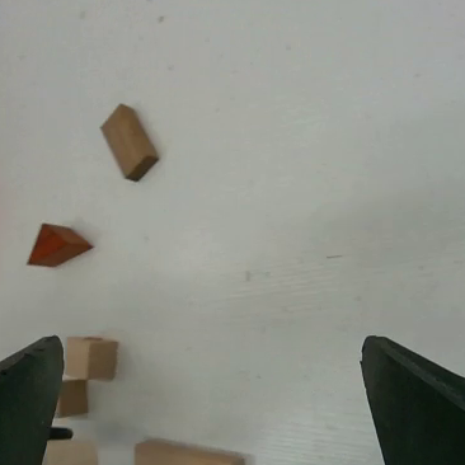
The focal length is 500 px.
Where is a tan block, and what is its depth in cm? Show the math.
Position in the image: (92, 353)
Endpoints: (90, 379), (92, 337)
Span in the image = √((92 - 90)² + (379 - 337)²) = 42 px
Real span ≈ 3.2 cm
Distance from the camera = focal length · real span / span in the image = 500 · 3.2 / 42 = 38.1 cm
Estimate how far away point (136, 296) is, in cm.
39.8
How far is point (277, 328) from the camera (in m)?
0.321
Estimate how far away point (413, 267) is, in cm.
27.4
